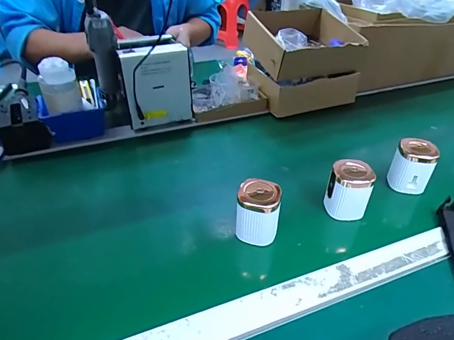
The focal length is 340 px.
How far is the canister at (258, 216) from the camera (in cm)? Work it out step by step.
Endpoints: (258, 178), (258, 246)
Real span ≈ 9.1 cm
Span in the image = 246 - 178 = 68 px
Depth = focal length · real span / span in the image = 340 · 9.1 / 68 = 45.5 cm
